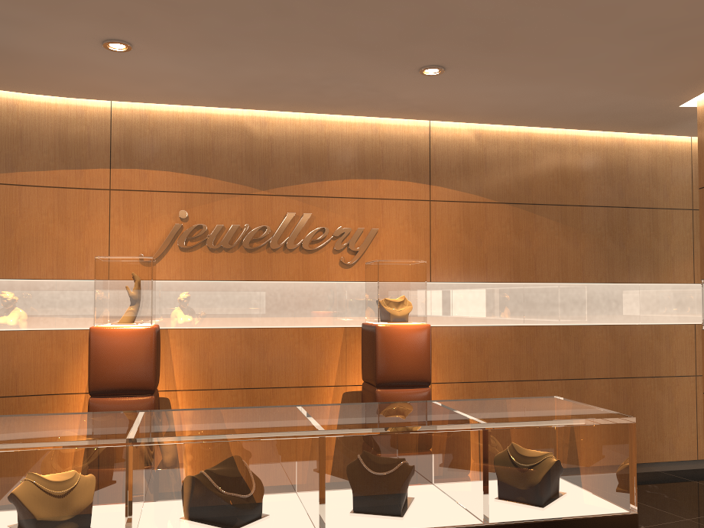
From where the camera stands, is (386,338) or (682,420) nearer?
(386,338)

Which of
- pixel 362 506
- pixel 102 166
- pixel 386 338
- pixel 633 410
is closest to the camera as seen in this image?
pixel 362 506

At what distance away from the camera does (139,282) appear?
16.0 feet

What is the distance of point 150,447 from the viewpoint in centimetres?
225

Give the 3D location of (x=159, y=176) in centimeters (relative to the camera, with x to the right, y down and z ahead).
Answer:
(-161, -73, 568)

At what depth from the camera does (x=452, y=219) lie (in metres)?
6.26

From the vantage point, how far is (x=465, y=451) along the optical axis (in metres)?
2.49

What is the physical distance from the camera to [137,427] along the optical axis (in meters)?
2.43

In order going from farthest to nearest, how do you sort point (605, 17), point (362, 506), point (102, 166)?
point (102, 166), point (605, 17), point (362, 506)

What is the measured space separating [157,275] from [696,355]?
5249 mm

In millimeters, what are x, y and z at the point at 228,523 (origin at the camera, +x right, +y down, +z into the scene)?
(-421, 883, 2287)

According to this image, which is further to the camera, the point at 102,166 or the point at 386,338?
the point at 102,166

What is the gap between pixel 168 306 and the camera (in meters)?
5.65

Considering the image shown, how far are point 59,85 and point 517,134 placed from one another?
401 centimetres

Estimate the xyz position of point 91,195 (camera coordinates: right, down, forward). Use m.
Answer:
(-2.14, -0.56, 5.55)

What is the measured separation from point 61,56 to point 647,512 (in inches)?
217

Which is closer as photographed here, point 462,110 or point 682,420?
point 462,110

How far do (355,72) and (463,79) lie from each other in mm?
809

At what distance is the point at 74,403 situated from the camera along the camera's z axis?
5.43m

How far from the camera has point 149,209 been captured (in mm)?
5653

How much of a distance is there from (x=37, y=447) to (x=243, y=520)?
28.1 inches

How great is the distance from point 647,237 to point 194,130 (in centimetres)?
445

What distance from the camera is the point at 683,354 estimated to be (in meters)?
6.74
